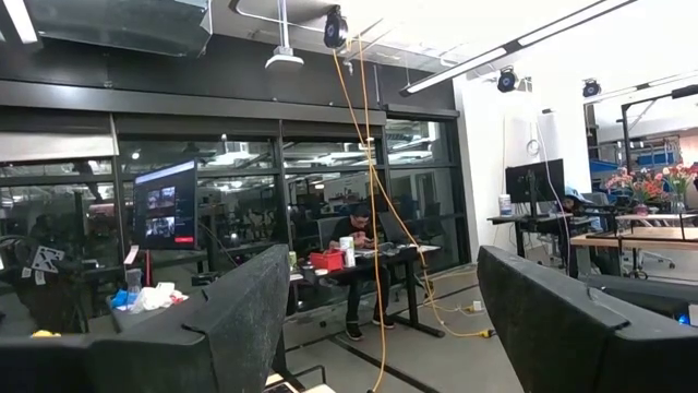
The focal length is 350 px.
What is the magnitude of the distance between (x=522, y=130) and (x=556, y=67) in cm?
103.0

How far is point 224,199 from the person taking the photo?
393.7cm

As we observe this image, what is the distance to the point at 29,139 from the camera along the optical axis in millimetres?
2816

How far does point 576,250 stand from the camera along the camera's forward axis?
2.808 m

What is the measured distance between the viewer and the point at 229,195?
3.967 m

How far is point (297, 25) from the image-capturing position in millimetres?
3650

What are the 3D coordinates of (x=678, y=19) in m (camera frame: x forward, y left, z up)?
(3.898, -3.583, 1.974)

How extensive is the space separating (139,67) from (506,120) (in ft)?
16.650

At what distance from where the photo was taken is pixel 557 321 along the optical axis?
0.232 feet

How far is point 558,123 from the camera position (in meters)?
5.336

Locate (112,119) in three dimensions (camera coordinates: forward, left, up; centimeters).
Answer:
(316.0, 220.2, 69.8)

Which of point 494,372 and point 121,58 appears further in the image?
point 121,58

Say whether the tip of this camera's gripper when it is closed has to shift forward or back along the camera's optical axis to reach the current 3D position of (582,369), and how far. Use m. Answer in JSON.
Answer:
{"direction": "back", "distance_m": 0.045}

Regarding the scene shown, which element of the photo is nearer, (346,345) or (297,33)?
(346,345)

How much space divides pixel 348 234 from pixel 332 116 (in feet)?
5.261

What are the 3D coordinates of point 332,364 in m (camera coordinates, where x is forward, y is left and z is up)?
(2.895, 0.200, -1.375)

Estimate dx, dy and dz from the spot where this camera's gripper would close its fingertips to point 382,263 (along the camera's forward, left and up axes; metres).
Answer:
(2.902, -0.210, -0.549)

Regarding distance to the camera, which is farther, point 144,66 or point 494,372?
point 144,66

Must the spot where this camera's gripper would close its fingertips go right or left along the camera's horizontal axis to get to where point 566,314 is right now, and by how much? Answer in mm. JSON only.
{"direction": "right", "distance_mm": 30}

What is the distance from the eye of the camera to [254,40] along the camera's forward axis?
3870 mm

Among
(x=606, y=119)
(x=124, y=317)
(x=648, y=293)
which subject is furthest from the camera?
(x=606, y=119)

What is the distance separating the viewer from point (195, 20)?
2.696 metres

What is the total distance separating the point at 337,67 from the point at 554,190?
2895mm

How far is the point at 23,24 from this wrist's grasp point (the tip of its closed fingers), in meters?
2.598

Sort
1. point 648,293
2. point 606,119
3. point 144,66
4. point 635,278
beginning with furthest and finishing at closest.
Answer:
point 606,119 → point 144,66 → point 635,278 → point 648,293

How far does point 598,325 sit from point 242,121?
4054 millimetres

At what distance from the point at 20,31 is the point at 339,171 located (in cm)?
330.2
